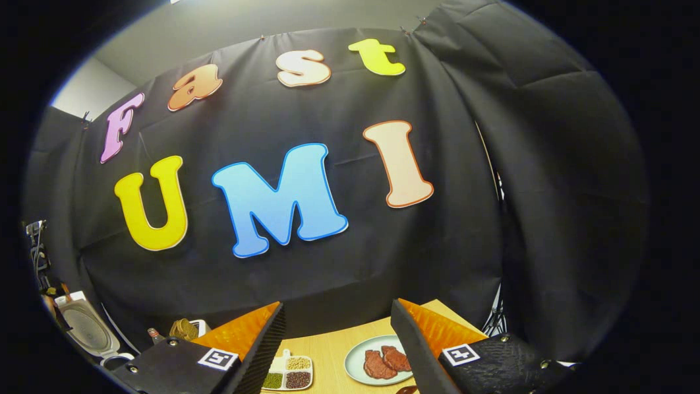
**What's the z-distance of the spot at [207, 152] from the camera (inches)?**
~20.5 inches

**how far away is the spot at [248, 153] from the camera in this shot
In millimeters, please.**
~553 millimeters

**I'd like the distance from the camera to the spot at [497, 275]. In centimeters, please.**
~61.7 centimeters

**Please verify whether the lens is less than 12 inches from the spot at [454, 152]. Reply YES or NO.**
NO

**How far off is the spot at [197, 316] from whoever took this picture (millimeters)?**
~443 millimeters

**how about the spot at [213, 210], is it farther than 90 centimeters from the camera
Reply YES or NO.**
NO

